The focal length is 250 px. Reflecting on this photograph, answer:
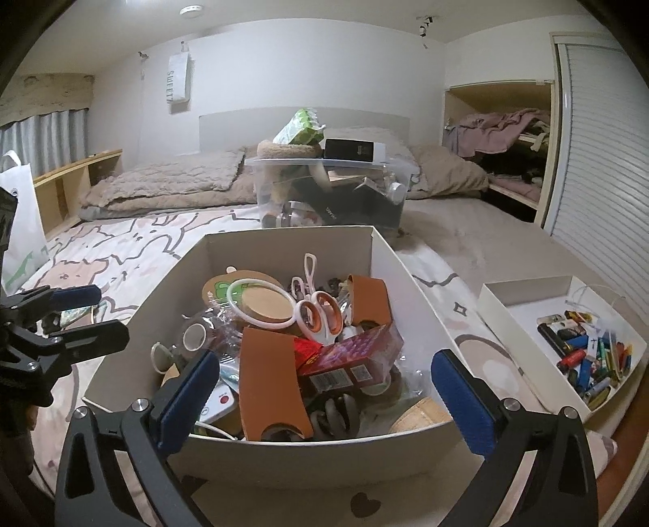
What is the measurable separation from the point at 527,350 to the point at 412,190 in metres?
0.82

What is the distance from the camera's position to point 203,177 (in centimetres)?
86.1

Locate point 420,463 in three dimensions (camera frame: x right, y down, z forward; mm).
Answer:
(67, 131, 134)

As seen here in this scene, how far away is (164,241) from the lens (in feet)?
1.92

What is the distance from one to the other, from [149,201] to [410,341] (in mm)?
1061

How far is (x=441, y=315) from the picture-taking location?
357 mm

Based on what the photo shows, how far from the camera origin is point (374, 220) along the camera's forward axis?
53.7 cm

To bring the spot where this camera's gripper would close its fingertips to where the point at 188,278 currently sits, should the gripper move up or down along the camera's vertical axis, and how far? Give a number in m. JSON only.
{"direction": "up", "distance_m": 0.038}

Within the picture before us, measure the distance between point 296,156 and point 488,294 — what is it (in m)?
0.44

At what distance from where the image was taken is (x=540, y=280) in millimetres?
351

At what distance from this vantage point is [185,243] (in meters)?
0.58

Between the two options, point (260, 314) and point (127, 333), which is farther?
point (260, 314)

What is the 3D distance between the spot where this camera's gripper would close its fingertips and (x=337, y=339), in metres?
0.16

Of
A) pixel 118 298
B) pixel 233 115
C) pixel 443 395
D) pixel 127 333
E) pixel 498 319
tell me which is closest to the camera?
pixel 443 395

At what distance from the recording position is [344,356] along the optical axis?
0.18 meters

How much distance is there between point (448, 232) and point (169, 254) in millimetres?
752

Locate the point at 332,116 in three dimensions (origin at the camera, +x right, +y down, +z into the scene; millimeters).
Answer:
(29, -859, 1127)

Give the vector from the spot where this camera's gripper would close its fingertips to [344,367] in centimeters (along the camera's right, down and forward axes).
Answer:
(1.1, 2.3, 3.4)

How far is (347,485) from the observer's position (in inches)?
5.79

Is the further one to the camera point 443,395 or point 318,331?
point 318,331

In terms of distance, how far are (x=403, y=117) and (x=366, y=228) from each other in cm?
121.3

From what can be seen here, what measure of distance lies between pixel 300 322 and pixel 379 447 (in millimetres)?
168

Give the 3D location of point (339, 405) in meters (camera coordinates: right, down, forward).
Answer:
(0.009, 0.092, 0.166)

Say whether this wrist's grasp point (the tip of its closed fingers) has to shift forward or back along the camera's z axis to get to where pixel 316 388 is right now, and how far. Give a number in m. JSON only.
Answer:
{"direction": "forward", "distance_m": 0.051}

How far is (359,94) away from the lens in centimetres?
106.8

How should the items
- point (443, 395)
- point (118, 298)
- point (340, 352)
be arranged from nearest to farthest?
point (443, 395) → point (340, 352) → point (118, 298)

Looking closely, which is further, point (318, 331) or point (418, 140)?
point (418, 140)
